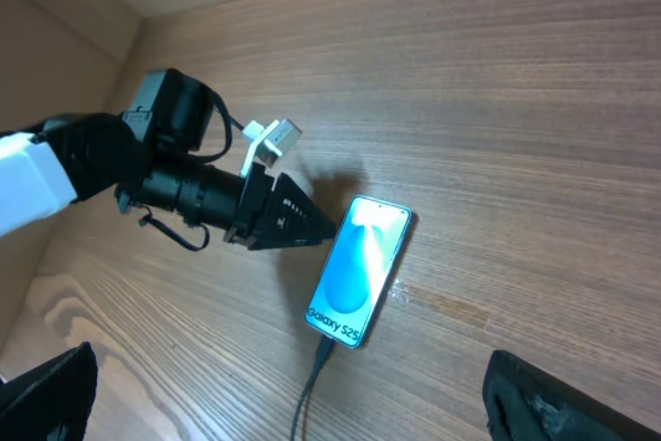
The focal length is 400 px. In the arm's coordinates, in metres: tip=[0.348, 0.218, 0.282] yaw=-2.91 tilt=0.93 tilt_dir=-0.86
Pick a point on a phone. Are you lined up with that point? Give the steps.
Phone: pixel (373, 229)
Spot straight below the gripper: (482, 373)
Offset right in the image ≈ -0.081 m
Offset up in the image ≈ 0.138 m
Image right, in the arm's axes = (cos(yaw), sin(yaw)) = (cos(-2.91), sin(-2.91)) = (-0.973, -0.230)
Image up, in the arm's axes = (-sin(yaw), cos(yaw)) = (0.230, -0.973)
Move = offset right × image right + offset up × image up = -0.081 × (-0.973, -0.230) + 0.138 × (0.230, -0.973) = (0.111, -0.116) m
Goal = tip + move = (0.348, 0.218) + (0.111, -0.116) = (0.459, 0.102) m
Length of the move = √(0.111² + (-0.116)²) = 0.161 m
Lined up (within 0.02 m)? 0.161 ≥ 0.02, so no
